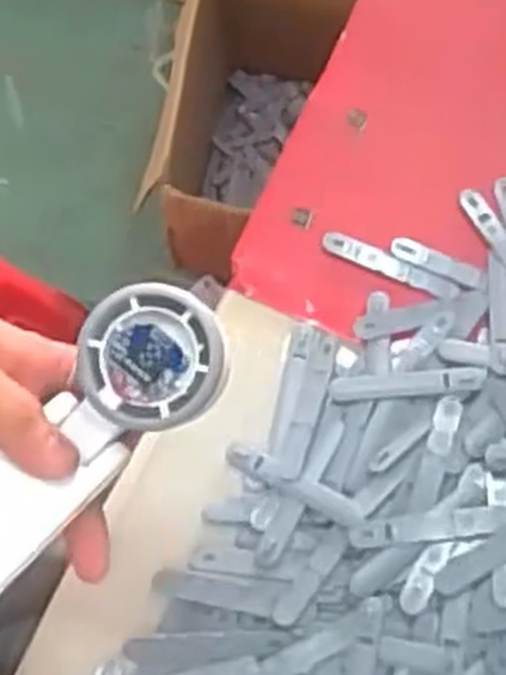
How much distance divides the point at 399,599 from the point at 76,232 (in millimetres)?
998

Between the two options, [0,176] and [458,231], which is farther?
[0,176]

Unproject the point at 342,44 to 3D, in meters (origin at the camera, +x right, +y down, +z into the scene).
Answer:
(0.065, -0.215, 0.700)

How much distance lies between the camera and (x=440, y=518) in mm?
590

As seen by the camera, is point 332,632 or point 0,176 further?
point 0,176

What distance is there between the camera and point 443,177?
0.67 metres

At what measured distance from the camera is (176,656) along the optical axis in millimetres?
591

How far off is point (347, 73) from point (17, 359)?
384mm

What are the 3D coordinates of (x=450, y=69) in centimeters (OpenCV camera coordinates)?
(14.4, -19.5, 69.2)

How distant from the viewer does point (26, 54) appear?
165.1 centimetres

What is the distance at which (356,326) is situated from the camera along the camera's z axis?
635 mm

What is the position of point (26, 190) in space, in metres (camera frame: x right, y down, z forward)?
(-0.347, -0.227, 1.509)

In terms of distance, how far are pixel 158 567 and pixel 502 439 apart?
0.722 ft

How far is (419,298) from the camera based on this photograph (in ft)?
2.12

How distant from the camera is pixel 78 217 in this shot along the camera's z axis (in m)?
1.48

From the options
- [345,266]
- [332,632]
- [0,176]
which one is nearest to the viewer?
[332,632]

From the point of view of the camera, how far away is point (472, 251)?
658 millimetres

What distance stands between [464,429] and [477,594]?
9.4 cm

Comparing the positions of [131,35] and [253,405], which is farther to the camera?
[131,35]

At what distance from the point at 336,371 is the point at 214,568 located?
0.14m

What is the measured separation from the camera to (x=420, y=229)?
2.178 feet

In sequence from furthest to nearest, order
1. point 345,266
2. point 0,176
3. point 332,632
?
point 0,176 > point 345,266 > point 332,632

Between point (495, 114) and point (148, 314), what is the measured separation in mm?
382
